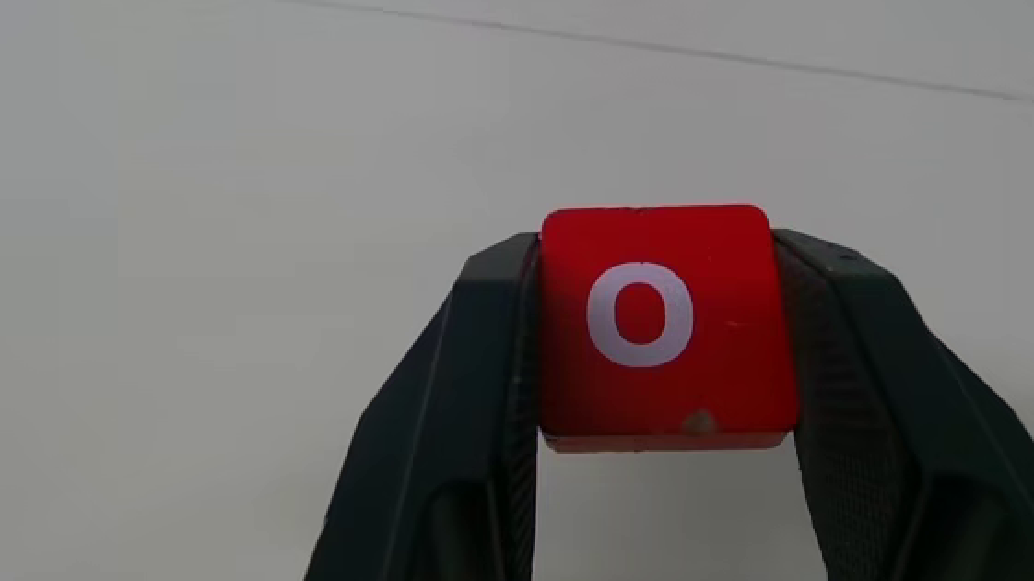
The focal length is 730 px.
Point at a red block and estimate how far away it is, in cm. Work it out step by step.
Position in the image: (666, 349)
Edges: (664, 209), (669, 449)
Span in pixels = √((669 - 664)² + (449 - 209)²) = 240 px
True span ≈ 2.9 cm
Depth = focal length · true span / span in pixels = 730 · 2.9 / 240 = 8.8 cm
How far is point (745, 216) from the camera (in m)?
0.093
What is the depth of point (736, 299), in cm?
8.9
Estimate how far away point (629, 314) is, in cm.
8.8
